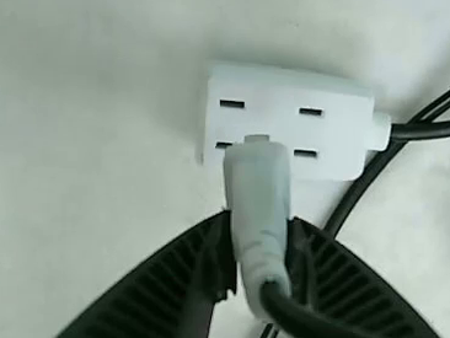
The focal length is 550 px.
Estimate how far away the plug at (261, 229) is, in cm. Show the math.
Actual size ≈ 1.3 cm
Opposite edges: (231, 229), (287, 229)
Size in the image = 287 - 231 = 56 px
Distance = focal length * actual size / size in the image = 550 * 1.3 / 56 = 12.8 cm
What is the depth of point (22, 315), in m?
0.194
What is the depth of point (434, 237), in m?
0.190
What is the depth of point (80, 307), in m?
0.194
